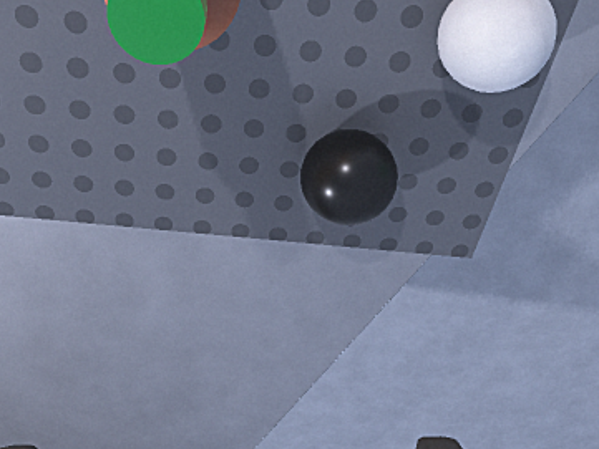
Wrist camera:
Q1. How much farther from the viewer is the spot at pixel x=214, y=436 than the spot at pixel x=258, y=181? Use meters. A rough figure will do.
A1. 0.15 meters

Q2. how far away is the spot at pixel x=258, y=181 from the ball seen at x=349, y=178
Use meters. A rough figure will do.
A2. 0.08 meters

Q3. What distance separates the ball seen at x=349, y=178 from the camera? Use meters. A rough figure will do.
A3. 0.32 meters

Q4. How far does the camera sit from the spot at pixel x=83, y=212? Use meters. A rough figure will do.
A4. 0.39 meters

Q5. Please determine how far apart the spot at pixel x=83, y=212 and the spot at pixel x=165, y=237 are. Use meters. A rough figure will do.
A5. 0.06 meters

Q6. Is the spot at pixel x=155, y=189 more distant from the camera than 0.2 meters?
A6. Yes

